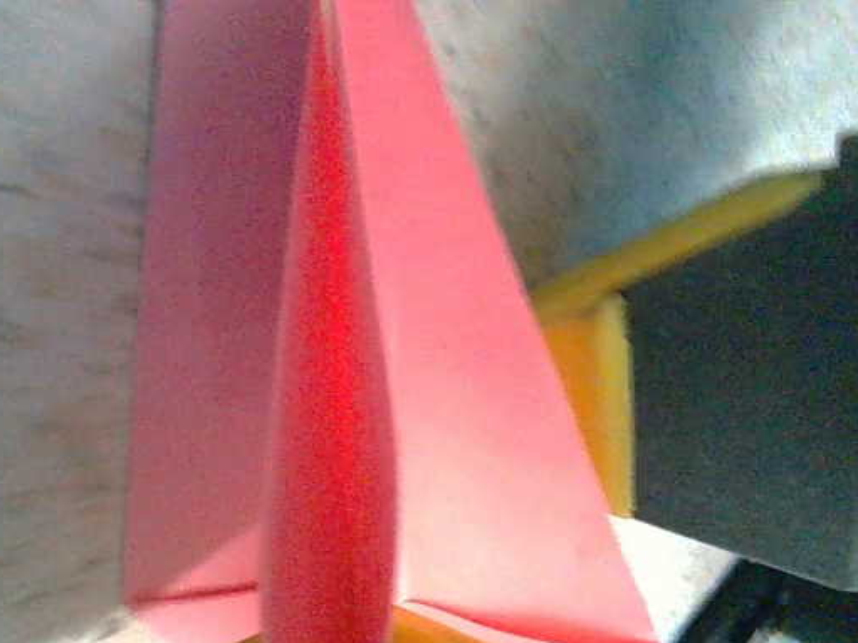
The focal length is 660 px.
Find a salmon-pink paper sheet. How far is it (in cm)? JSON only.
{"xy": [440, 502], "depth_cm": 11.3}
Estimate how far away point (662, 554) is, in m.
0.239
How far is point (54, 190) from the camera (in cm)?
7.2
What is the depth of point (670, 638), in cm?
28.7
